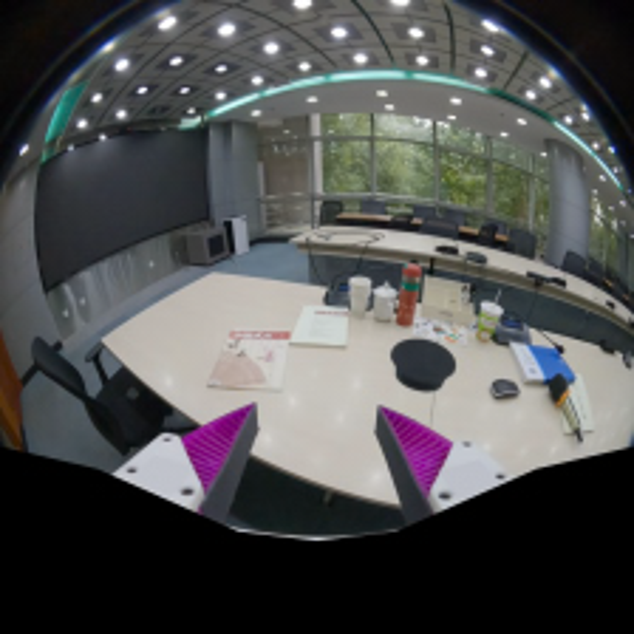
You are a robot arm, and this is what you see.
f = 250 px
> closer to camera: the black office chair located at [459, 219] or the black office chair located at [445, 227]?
the black office chair located at [445, 227]
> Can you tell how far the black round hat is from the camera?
about 26.5 inches
